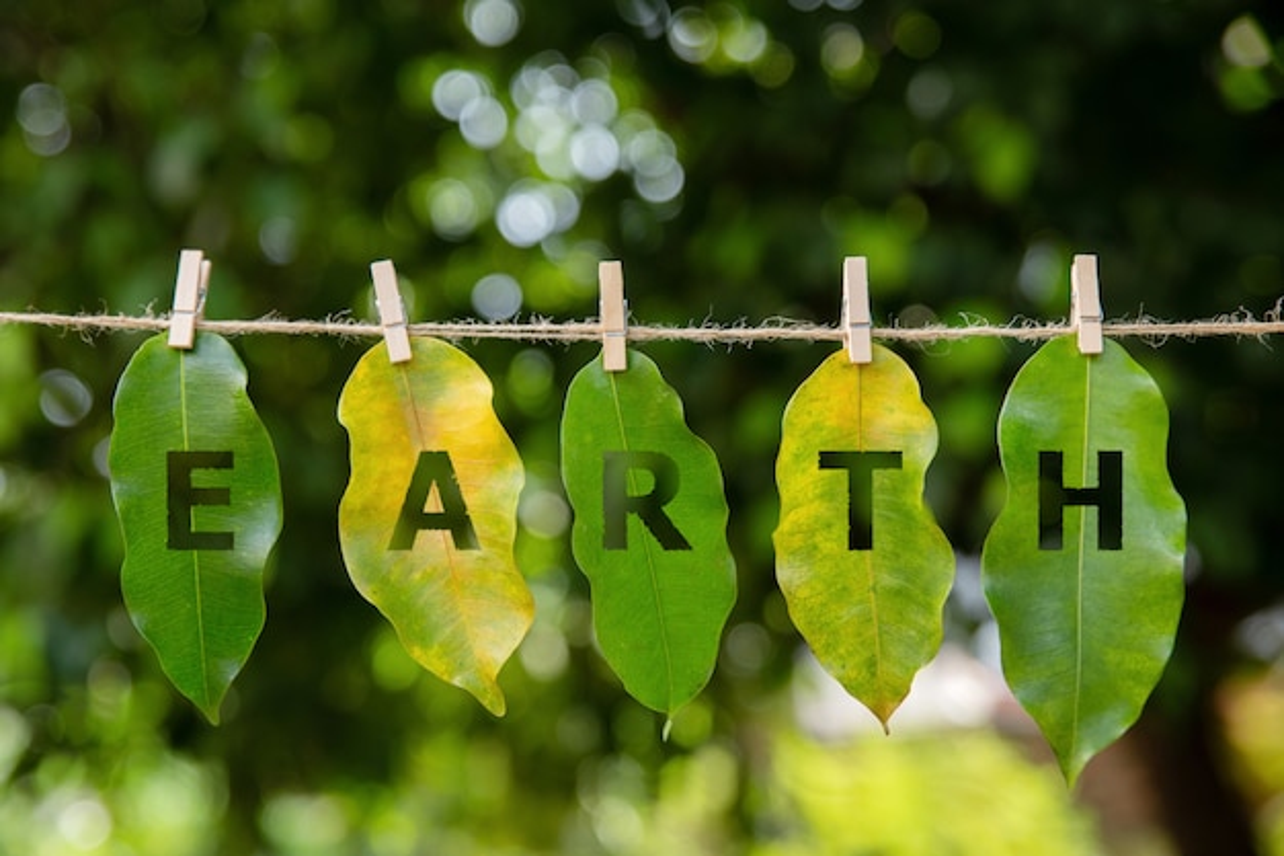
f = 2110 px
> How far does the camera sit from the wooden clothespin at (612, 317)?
around 582 mm
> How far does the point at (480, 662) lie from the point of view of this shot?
around 579 mm
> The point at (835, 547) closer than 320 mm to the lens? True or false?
false
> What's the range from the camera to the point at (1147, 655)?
around 565 mm
